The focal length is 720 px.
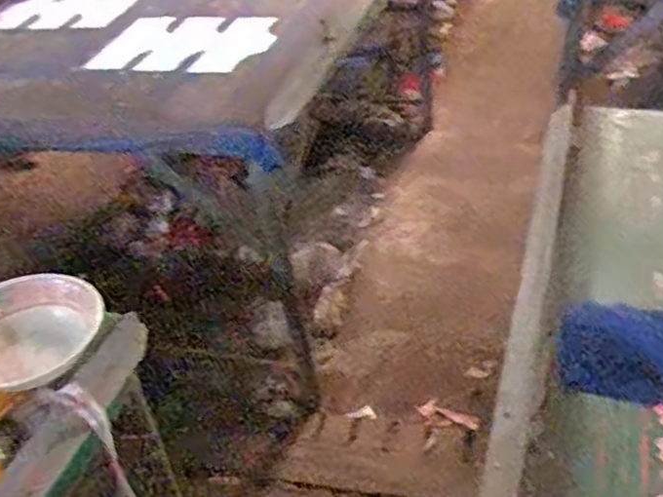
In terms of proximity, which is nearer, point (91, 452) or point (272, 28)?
point (91, 452)

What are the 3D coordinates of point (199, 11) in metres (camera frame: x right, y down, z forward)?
(-0.388, -0.698, 2.119)

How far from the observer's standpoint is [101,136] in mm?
1727

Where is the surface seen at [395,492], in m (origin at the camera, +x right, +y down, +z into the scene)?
(0.167, 0.639, 1.882)

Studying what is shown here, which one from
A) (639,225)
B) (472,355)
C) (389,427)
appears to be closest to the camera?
(639,225)

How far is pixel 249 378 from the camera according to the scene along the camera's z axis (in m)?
2.39

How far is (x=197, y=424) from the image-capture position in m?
2.27

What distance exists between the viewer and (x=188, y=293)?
279.2cm

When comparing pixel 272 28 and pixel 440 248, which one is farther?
pixel 440 248

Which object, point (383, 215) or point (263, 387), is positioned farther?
point (383, 215)

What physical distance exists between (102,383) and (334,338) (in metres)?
1.53

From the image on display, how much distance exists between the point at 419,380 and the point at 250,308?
2.202ft

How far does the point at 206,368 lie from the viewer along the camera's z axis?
8.057 ft

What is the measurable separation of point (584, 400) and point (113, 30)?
5.696 ft

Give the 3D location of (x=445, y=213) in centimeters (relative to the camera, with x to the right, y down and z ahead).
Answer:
(46.4, -14.1, 293.7)

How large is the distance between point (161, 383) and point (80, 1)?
131.3cm

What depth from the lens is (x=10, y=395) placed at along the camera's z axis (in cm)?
90.1

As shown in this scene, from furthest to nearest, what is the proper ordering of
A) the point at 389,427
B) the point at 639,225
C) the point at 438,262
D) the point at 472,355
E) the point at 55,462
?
1. the point at 438,262
2. the point at 472,355
3. the point at 389,427
4. the point at 639,225
5. the point at 55,462

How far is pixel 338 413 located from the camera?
214.2cm

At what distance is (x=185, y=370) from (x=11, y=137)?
937 mm

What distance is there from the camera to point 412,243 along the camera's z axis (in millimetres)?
2801

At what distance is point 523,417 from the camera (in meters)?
0.91

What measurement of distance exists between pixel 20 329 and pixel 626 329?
826 mm
